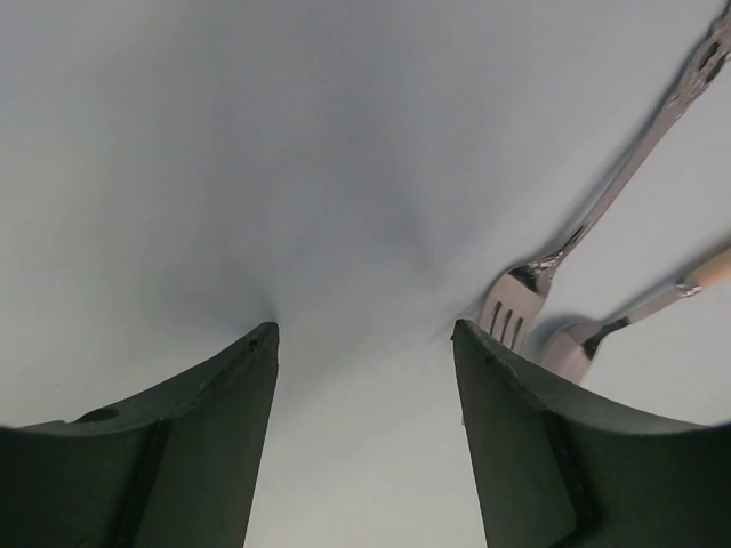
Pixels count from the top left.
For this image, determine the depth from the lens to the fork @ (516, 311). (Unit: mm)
176
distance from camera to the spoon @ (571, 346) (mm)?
189
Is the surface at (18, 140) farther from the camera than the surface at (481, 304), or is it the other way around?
surface at (481, 304)
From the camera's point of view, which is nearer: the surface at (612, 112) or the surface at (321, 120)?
surface at (321, 120)
